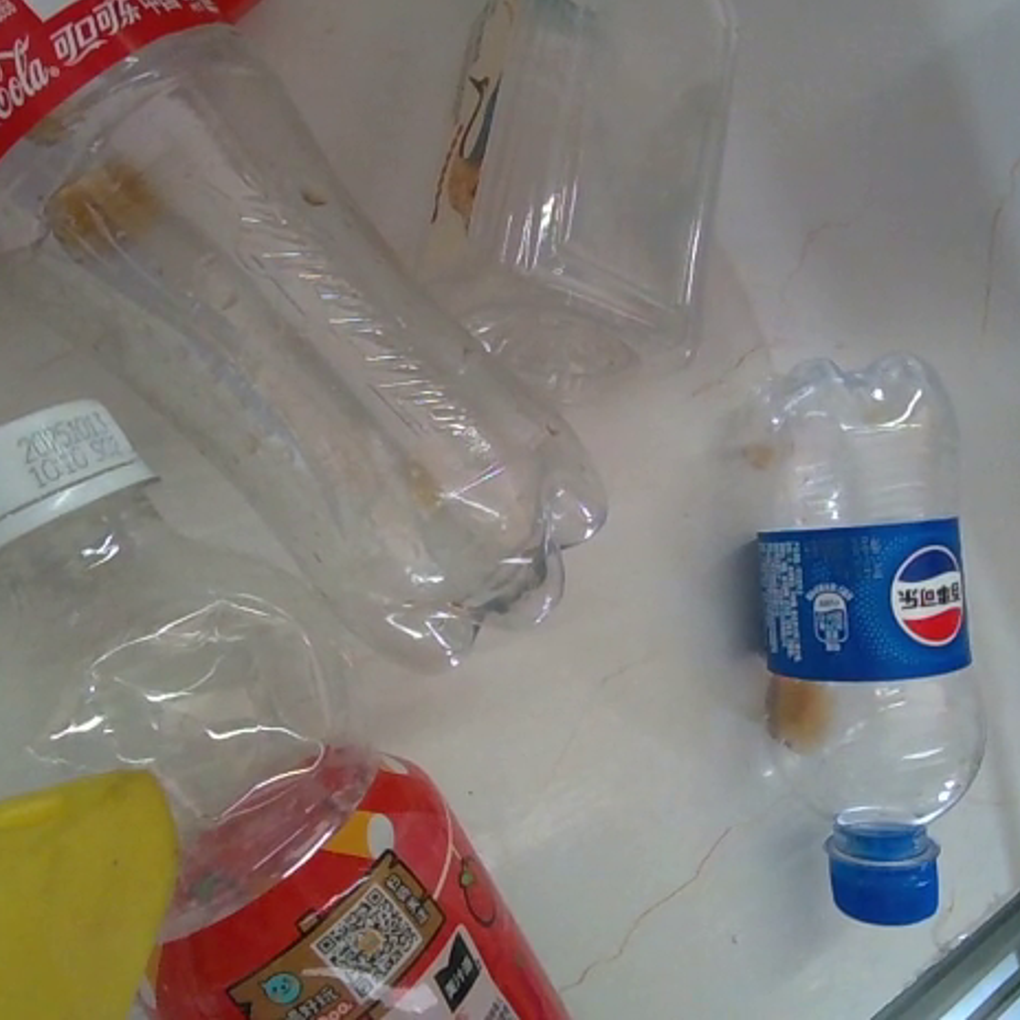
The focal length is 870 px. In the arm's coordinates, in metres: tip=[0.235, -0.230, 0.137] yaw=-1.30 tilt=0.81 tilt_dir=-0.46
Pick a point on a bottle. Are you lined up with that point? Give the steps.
Bottle: at (873, 700)
Where the gripper would land if lowered straight down: (359, 728)
Gap right in the image: about 0.139 m
Gap up in the image: about -0.005 m, after correcting for the viewing angle (in raw pixels, the point is above the landing spot)
Image right, in the arm's axes = (cos(yaw), sin(yaw)) = (cos(-1.30), sin(-1.30)) = (0.267, -0.964)
Image up, in the arm's axes = (-sin(yaw), cos(yaw)) = (0.964, 0.267)
Move = gap right * image right + gap up * image up = 0.139 * (0.267, -0.964) + (-0.005) * (0.964, 0.267) = (0.032, -0.135) m
New position = tip + move = (0.235, -0.230) + (0.032, -0.135) = (0.267, -0.365) m
Length of the move = sqrt(0.032^2 + (-0.135)^2) = 0.139 m
Lined up (within 0.02 m)? 0.139 >= 0.02, so no
